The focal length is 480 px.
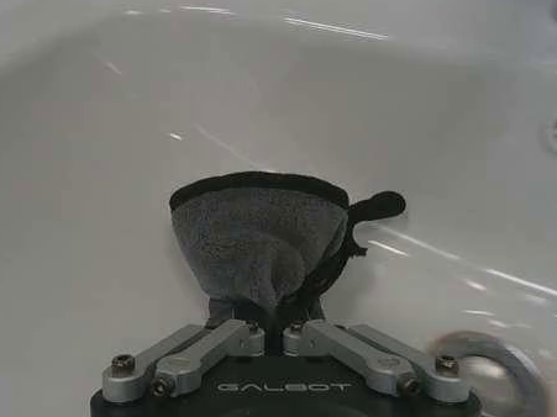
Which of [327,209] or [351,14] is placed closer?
[327,209]

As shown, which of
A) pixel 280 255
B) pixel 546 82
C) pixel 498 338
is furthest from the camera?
pixel 498 338

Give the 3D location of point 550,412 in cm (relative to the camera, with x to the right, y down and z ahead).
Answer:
(13.6, 10.3, 25.2)

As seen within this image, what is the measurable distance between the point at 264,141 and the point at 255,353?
0.524 feet

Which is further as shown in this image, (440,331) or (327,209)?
(440,331)

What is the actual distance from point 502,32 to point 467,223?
104 mm

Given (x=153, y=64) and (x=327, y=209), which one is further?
(x=153, y=64)

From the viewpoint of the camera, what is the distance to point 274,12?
0.914 ft

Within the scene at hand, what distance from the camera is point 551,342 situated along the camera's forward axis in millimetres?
268

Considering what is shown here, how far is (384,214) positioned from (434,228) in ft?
0.096

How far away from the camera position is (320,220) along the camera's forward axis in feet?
0.709

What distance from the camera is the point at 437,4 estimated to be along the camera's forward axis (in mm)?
278

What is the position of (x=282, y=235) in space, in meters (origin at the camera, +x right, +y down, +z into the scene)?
(0.001, 0.011, 0.208)

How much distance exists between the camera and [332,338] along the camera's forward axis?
5.98 inches

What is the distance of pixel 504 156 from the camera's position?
0.860 ft

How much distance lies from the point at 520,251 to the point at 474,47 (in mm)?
114

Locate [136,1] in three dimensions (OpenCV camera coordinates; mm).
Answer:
(-88, -129, 292)

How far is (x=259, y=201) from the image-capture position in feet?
0.702

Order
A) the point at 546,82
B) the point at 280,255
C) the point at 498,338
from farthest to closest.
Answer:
1. the point at 498,338
2. the point at 546,82
3. the point at 280,255

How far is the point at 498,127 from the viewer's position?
257mm

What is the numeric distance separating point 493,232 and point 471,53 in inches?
3.90

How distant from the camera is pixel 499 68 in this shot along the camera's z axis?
0.248m

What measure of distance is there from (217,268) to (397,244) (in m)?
0.135
